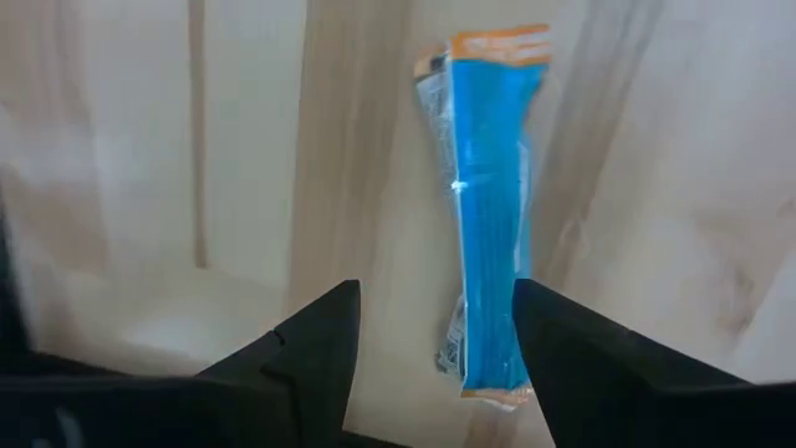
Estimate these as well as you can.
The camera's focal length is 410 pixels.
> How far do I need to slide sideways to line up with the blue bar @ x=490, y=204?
right by 1.8 centimeters
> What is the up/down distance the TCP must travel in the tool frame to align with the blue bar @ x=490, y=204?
up by 1.8 centimeters
